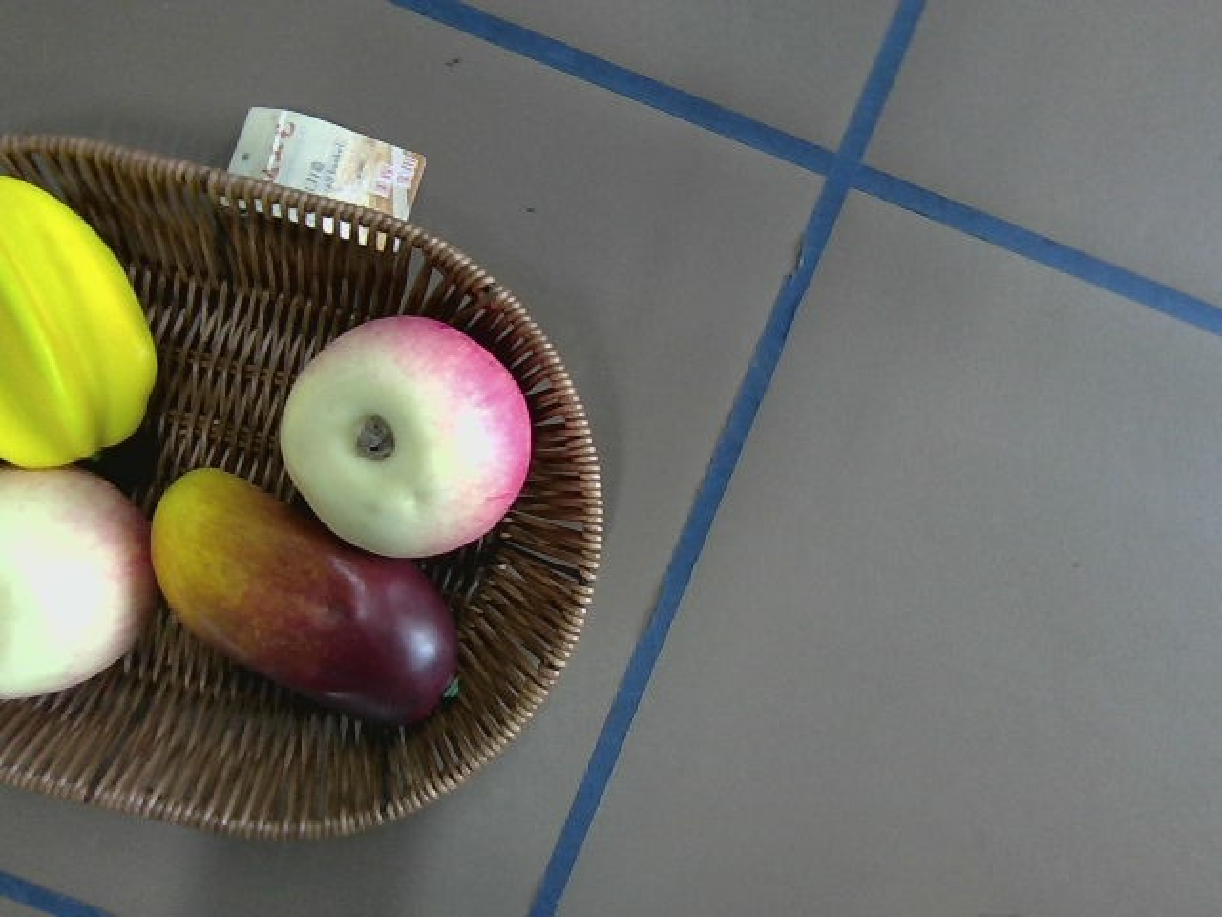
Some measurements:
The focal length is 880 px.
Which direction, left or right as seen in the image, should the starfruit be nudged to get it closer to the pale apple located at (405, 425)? Right.
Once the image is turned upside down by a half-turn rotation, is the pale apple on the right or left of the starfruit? Left.
